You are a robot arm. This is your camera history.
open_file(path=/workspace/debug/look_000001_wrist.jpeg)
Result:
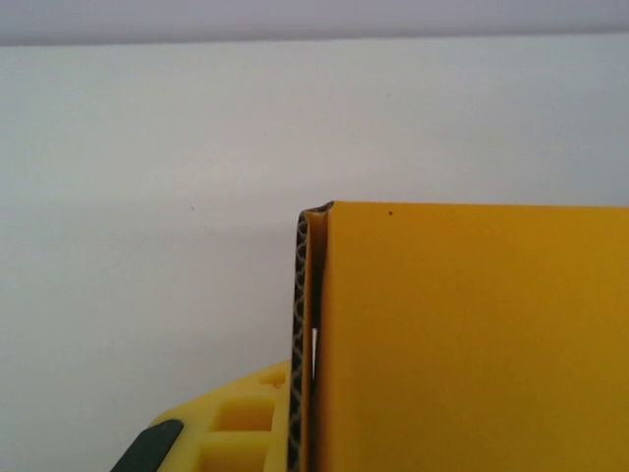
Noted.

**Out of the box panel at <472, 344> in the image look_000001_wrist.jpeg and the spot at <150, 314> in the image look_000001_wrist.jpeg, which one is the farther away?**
The farther one is the spot at <150, 314> in the image look_000001_wrist.jpeg.

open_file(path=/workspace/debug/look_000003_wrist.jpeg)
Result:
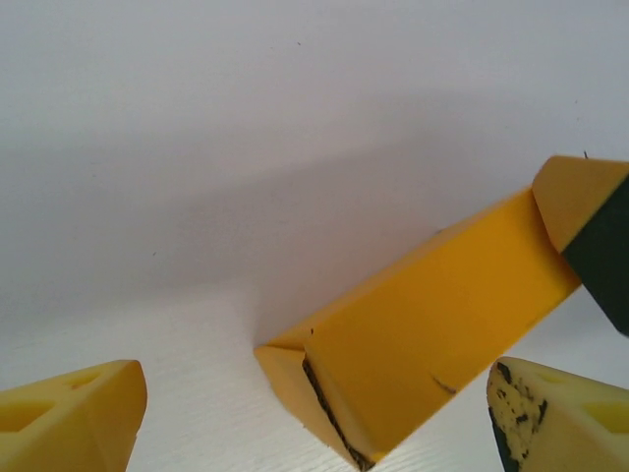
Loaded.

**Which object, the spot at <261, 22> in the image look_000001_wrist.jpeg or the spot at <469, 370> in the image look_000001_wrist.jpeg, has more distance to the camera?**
The spot at <261, 22> in the image look_000001_wrist.jpeg is more distant.

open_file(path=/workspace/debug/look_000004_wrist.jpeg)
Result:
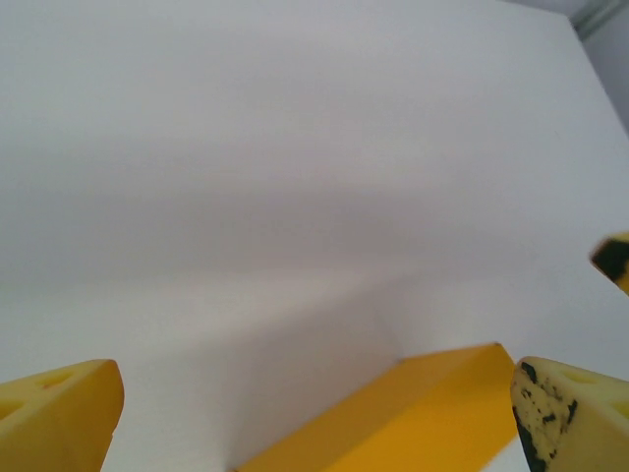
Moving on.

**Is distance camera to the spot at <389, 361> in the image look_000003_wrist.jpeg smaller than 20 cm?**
Yes.

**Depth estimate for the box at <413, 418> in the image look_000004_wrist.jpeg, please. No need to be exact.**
Roughly 20 cm from the viewpoint.

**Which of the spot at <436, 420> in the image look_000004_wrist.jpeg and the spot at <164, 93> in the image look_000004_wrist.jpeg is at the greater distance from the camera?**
The spot at <164, 93> in the image look_000004_wrist.jpeg is farther.

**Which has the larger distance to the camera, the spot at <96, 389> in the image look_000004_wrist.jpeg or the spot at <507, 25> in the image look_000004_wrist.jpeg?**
I'd go with the spot at <507, 25> in the image look_000004_wrist.jpeg.

